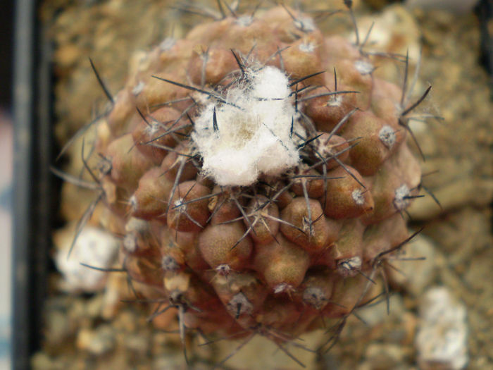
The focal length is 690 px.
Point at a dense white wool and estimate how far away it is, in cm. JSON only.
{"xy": [249, 130], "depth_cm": 10.7}
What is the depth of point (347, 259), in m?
0.115
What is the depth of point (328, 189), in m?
0.113
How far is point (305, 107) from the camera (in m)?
0.114
